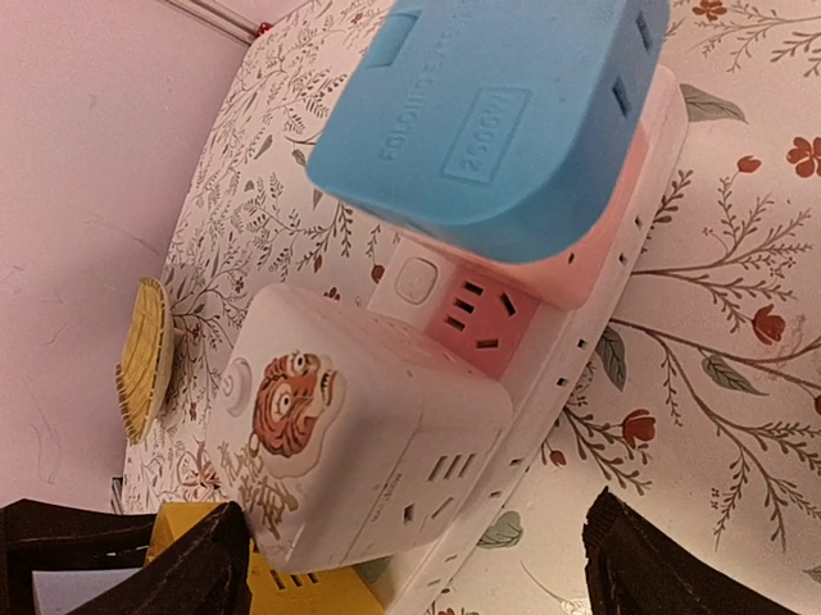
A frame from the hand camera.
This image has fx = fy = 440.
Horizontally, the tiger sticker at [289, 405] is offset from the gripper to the left.
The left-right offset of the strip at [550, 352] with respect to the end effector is 3.6 cm to the right.
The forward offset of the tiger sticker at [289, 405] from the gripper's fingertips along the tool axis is 0.8 cm.
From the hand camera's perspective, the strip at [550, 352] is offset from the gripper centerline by 2.7 cm up.
